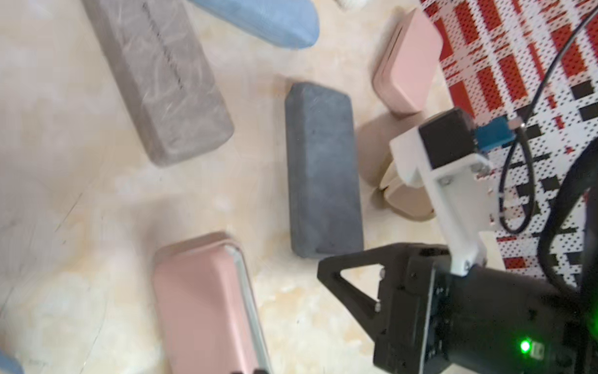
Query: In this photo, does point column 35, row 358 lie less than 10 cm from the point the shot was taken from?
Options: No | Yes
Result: No
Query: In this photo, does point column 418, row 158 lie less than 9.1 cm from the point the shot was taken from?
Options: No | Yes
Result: No
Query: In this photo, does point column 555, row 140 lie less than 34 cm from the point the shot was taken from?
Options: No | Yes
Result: No
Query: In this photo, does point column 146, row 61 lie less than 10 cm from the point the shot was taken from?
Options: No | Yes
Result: No
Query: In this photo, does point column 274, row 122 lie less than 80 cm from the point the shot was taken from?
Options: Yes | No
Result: Yes
